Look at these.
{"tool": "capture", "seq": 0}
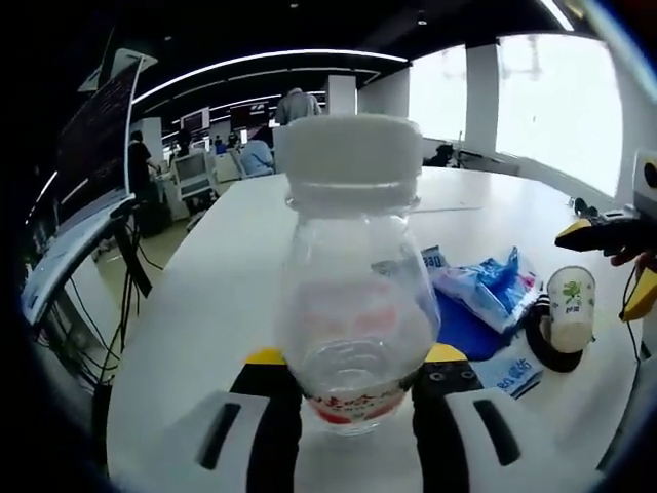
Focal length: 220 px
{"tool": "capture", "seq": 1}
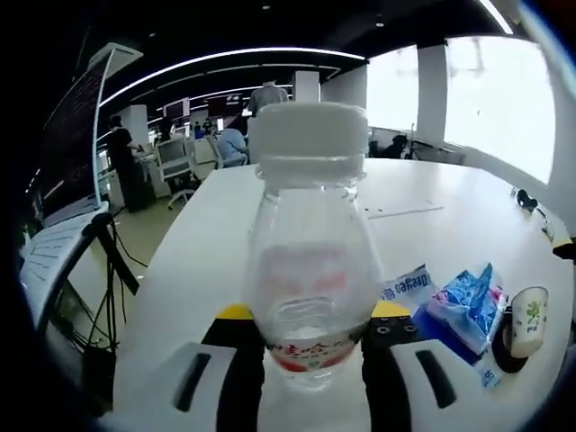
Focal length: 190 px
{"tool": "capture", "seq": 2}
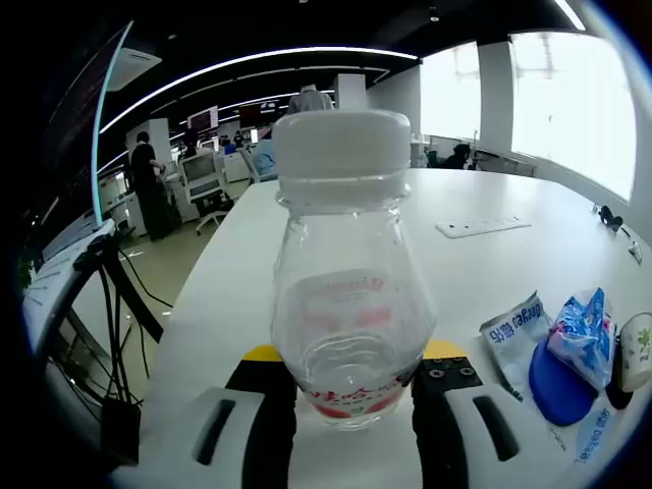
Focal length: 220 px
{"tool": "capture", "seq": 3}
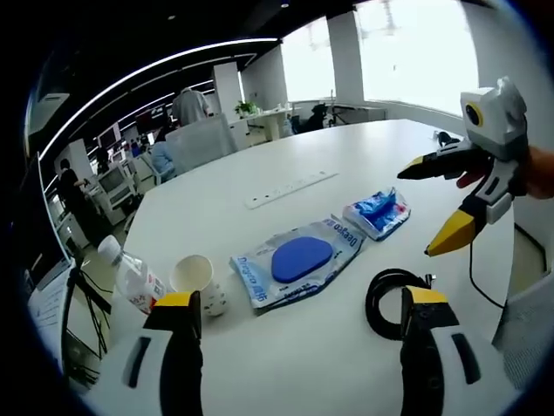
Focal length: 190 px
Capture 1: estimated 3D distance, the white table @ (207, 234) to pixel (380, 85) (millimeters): 4325
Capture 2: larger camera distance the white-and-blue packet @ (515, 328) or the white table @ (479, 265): white table
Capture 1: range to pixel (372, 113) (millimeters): 3555
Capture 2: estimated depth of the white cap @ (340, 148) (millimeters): 41
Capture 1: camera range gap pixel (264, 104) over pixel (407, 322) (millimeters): 1997
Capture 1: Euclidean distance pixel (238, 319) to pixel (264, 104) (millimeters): 2568
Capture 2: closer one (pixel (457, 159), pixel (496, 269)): pixel (496, 269)
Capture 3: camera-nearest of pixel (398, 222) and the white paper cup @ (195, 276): white paper cup @ (195, 276)
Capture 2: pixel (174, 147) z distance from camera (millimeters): 3105
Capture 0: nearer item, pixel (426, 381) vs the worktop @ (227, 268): pixel (426, 381)
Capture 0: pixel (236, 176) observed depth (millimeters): 4464
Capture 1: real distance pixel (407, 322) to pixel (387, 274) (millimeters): 205
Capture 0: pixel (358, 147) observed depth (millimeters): 43
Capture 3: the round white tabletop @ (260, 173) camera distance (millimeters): 653
